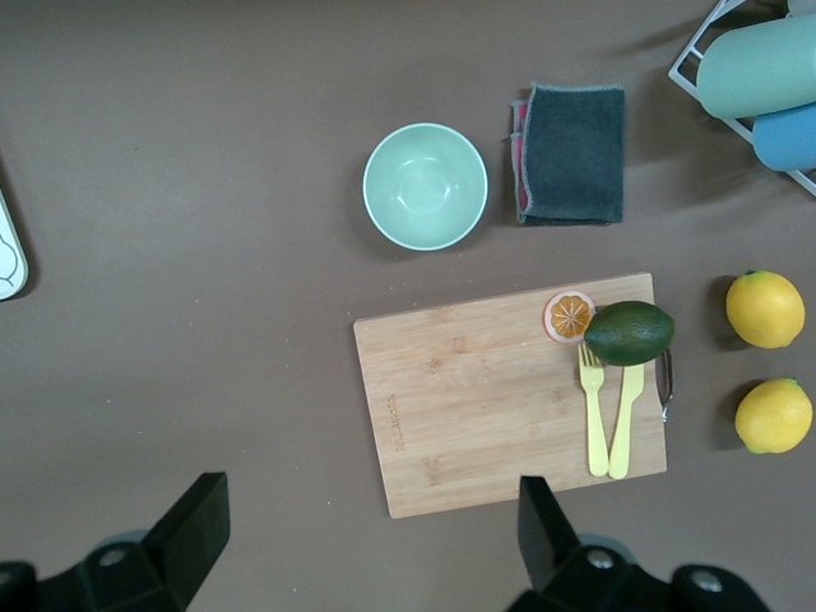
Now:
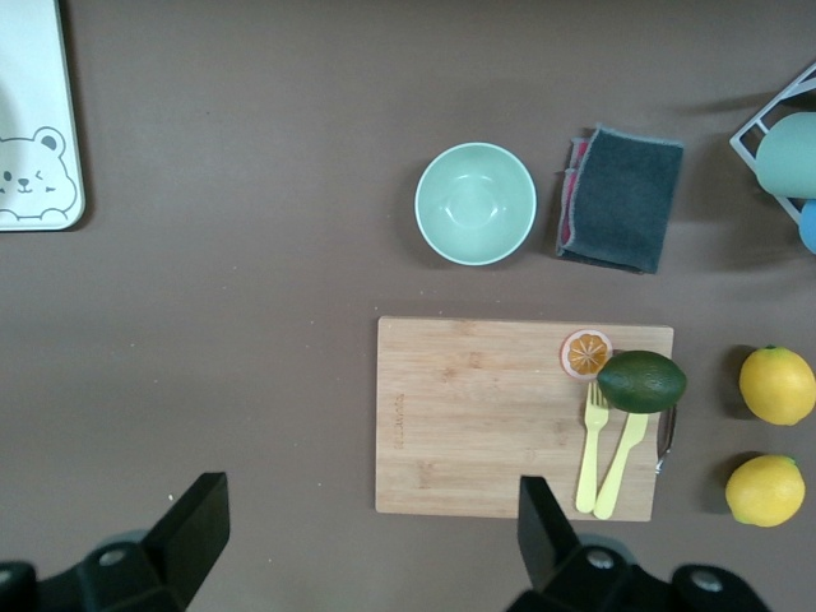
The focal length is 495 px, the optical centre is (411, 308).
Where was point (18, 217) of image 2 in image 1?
out of view
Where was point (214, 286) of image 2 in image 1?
[180, 323]
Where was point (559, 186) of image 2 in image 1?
[507, 153]
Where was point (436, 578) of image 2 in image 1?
[466, 572]
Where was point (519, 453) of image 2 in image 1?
[523, 429]
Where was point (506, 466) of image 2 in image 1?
[512, 445]
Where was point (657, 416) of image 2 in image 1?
[652, 364]
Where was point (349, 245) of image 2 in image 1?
[309, 254]
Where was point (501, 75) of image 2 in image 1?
[426, 52]
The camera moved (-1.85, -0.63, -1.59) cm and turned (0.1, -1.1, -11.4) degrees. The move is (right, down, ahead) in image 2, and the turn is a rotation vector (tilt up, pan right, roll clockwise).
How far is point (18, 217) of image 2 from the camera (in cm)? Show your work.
Same point in image 1: out of view, so can't triangulate
Estimated depth ≈ 55.4 cm
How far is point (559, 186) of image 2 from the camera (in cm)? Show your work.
Same point in image 1: (507, 153)
Lens distortion: small
With the camera's turn undone = (507, 153) rotated by (-0.1, 1.1, 11.4) degrees = (546, 176)
Shift in x = 546 − 559 = -13 px
Pixels from centre = 546 − 411 = 135 px
Depth = (focal length × move right − pixels from centre × move ahead) ÷ shift = (495 × (-1.85) − 135 × (-1.59)) ÷ (-13) = (-915.75 − (-214.65)) ÷ (-13) = -701.1 ÷ (-13) = 53.9 cm
